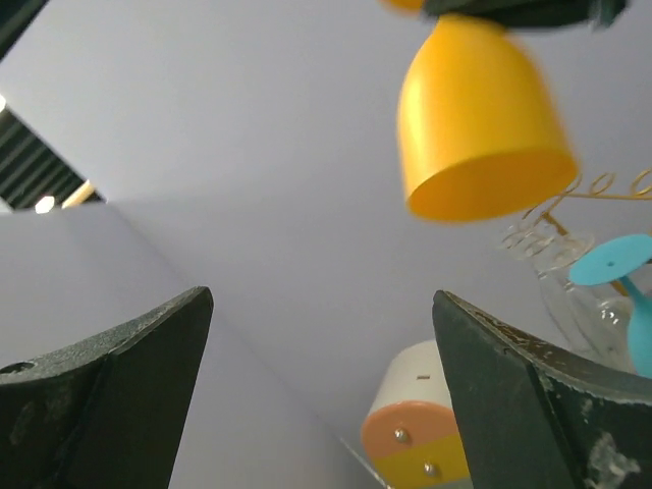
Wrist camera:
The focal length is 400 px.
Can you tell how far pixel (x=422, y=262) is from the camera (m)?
Depth: 0.81 metres.
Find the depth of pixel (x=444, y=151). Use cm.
Looks like 18 centimetres.
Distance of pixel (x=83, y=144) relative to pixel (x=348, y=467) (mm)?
Just about 853 millimetres.
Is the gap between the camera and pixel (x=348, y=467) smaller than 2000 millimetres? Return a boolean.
True
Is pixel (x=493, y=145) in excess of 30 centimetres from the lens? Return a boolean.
False
